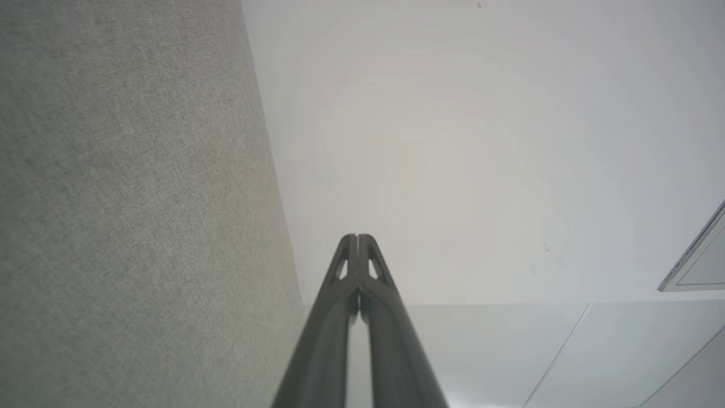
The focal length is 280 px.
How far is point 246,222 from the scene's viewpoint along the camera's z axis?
28.7 cm

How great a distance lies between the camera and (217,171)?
23.6 cm

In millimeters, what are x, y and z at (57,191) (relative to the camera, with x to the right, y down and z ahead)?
(-133, -2, 114)

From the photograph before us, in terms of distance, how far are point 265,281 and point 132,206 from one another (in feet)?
0.68

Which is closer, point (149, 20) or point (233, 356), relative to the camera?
point (149, 20)

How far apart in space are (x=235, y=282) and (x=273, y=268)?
4.05 inches

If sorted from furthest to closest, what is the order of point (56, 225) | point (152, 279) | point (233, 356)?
1. point (233, 356)
2. point (152, 279)
3. point (56, 225)

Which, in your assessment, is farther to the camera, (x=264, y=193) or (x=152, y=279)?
(x=264, y=193)

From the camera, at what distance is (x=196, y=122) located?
0.686 feet

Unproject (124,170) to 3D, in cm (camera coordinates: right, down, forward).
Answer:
(-12.9, -1.3, 14.7)

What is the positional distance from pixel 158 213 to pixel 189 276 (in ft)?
0.18

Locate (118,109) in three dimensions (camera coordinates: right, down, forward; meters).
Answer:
(-0.131, -0.046, 0.144)

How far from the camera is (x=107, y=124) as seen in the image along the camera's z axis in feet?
0.45

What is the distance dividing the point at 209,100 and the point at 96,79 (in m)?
0.10

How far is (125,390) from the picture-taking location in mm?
146

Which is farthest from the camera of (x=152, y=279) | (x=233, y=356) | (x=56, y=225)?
(x=233, y=356)

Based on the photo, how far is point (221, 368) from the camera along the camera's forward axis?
0.24 m

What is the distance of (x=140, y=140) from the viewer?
15.7 centimetres

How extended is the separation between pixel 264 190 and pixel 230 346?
0.562 feet

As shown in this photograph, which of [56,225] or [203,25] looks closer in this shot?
[56,225]

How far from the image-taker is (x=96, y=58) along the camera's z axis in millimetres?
130

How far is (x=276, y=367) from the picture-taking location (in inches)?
14.35
